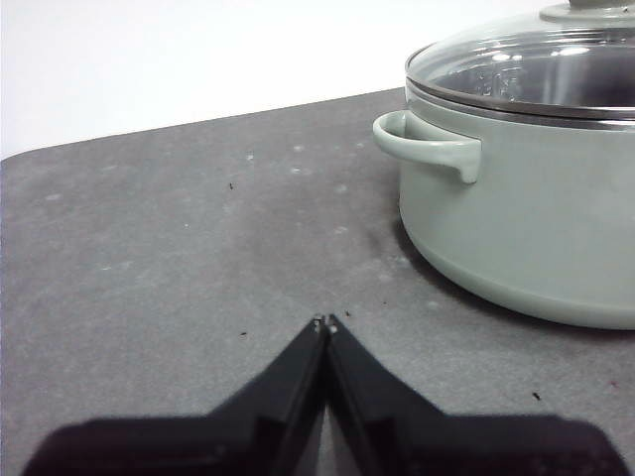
How far is it from the steamer at (526, 219) over to pixel (449, 45) (inches)? Answer in JSON.
=> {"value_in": 7.3}
How far is it from pixel (91, 243) over to pixel (381, 185) (inches)? Answer in JSON.
=> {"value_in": 11.7}
How far is it from pixel (226, 282) over to pixel (527, 168) (inches)? Answer in JSON.
=> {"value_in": 9.4}
How far is it from pixel (327, 446) over to pixel (552, 225) (inches)? Answer in JSON.
=> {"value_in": 6.4}
